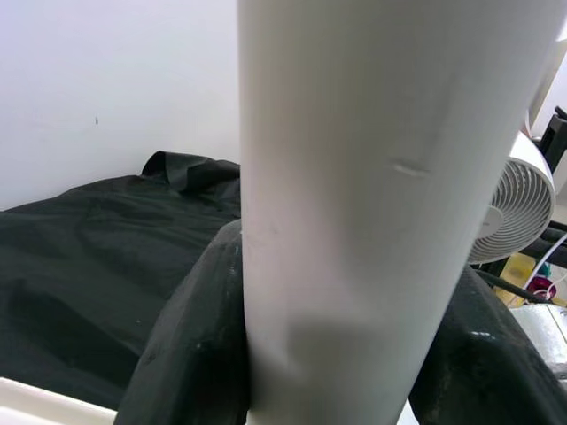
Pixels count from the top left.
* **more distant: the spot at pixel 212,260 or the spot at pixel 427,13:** The spot at pixel 212,260.
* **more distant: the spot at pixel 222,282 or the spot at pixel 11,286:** The spot at pixel 11,286.
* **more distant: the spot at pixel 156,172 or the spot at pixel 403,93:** The spot at pixel 156,172.
